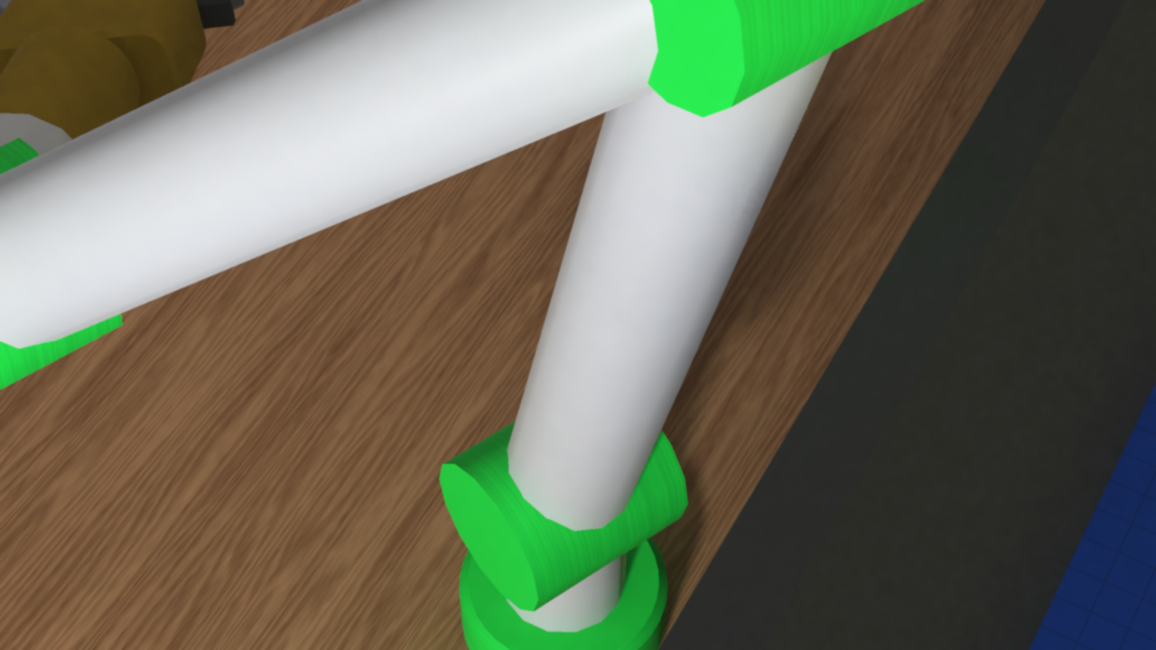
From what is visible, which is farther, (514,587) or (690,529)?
(690,529)

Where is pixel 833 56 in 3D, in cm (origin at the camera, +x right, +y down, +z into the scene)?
(14.3, -15.0, 116.6)

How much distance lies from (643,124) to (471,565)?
391 millimetres

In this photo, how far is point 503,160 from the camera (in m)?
1.118

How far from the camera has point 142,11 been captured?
79.4 cm

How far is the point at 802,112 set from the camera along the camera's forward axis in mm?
570

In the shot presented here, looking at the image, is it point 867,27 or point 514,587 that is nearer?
point 867,27

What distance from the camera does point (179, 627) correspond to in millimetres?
945

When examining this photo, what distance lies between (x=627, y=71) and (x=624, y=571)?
1.367 ft

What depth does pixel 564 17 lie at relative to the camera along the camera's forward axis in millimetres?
525

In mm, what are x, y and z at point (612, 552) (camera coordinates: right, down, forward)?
(14, 92, 848)

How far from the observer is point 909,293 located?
525 millimetres

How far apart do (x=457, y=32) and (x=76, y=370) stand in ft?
1.795

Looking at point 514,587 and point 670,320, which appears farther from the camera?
point 514,587

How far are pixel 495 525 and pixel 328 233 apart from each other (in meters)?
0.299

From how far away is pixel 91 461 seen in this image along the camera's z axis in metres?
1.000

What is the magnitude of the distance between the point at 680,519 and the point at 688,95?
484 millimetres

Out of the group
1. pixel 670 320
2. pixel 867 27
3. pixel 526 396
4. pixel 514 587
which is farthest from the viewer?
pixel 514 587

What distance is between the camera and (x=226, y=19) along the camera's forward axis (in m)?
0.829

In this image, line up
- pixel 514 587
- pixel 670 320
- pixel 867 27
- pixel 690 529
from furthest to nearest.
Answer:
1. pixel 690 529
2. pixel 514 587
3. pixel 670 320
4. pixel 867 27

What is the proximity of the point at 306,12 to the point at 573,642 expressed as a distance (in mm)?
451

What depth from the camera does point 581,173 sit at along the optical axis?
3.650 feet

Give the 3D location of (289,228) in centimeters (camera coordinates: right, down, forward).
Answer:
(-8.2, -2.7, 59.5)
